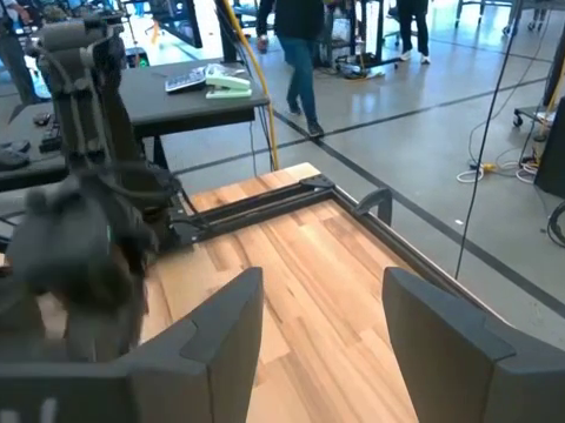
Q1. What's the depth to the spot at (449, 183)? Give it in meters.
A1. 2.465 meters

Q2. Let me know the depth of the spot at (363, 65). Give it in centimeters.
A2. 473.8 centimeters

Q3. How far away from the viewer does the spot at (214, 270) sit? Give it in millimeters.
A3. 676 millimeters

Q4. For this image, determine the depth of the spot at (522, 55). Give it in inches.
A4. 172.4 inches

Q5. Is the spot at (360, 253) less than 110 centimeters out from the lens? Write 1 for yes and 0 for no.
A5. 1

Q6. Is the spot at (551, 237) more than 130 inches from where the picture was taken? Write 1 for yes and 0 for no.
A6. 0

